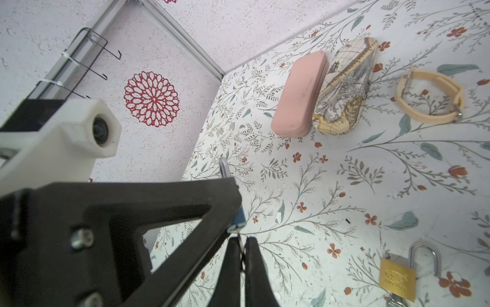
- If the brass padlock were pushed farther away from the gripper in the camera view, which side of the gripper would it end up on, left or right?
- Right.
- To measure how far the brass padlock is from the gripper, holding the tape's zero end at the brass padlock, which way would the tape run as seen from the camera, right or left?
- Left.
